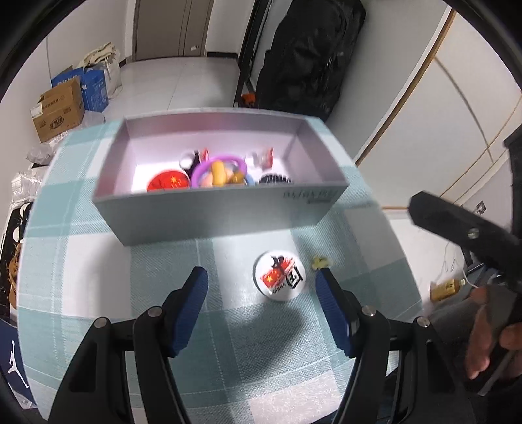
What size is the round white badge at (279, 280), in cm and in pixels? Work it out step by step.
Actual size ~ 4.1 cm
Endpoints: (279, 250), (279, 301)
Size in the image = 301 - 250 = 51 px
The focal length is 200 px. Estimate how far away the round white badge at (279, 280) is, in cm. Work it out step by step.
Distance from the camera = focal length * actual size / size in the image = 200 * 4.1 / 51 = 16.1 cm
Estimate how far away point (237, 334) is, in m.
0.127
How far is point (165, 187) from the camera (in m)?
0.170
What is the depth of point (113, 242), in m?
0.137
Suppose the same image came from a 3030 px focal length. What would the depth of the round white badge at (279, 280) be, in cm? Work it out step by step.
Distance from the camera = focal length * actual size / size in the image = 3030 * 4.1 / 51 = 243.6 cm
